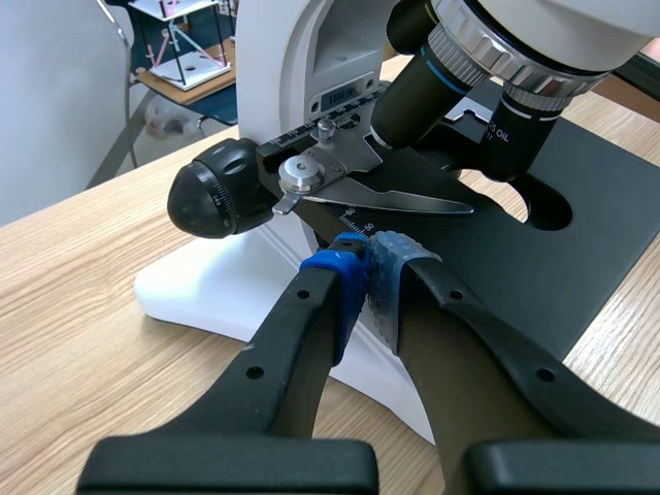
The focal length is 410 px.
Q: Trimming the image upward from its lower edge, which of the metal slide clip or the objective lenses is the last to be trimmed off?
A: the objective lenses
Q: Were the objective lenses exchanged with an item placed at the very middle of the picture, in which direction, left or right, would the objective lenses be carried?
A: left
